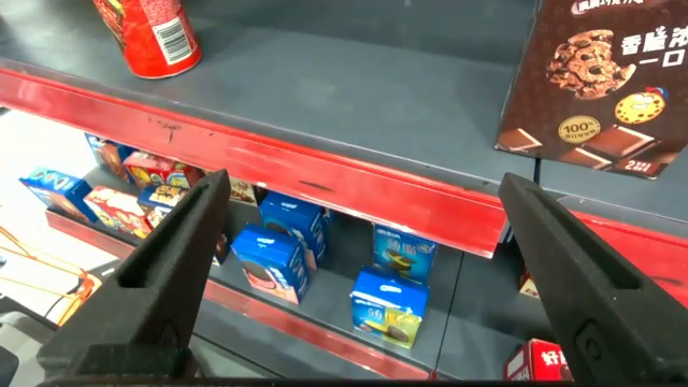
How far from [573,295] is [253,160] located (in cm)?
22.9

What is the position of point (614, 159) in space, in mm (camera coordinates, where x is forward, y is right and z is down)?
(197, 153, -19)

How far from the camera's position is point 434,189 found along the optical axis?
0.710 ft

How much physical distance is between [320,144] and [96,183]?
0.780m

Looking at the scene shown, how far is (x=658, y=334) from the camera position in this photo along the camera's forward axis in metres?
0.064

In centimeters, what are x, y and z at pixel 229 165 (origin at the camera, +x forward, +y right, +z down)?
(28.4, -9.1, -2.2)

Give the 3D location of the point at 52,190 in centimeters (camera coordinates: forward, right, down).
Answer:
(73.1, -60.9, -0.4)

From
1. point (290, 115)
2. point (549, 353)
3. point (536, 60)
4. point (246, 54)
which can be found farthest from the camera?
point (549, 353)

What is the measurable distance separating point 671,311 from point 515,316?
0.594 meters

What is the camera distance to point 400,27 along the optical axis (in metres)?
0.347

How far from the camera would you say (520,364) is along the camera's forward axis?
18.22 inches

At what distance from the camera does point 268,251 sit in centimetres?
56.4

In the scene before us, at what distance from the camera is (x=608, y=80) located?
17.0cm

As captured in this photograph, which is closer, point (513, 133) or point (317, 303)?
point (513, 133)

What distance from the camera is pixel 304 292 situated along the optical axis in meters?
0.619

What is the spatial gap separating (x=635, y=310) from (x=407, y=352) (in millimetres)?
522

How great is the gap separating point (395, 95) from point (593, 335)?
0.743 ft

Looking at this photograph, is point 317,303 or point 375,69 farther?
point 317,303

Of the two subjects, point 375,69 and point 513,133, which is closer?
point 513,133

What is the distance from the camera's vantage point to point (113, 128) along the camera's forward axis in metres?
0.322

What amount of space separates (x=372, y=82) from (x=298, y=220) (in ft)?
1.147

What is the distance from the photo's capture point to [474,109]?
25.6 cm

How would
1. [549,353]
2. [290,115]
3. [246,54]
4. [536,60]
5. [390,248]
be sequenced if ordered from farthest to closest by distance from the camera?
[390,248]
[549,353]
[246,54]
[290,115]
[536,60]
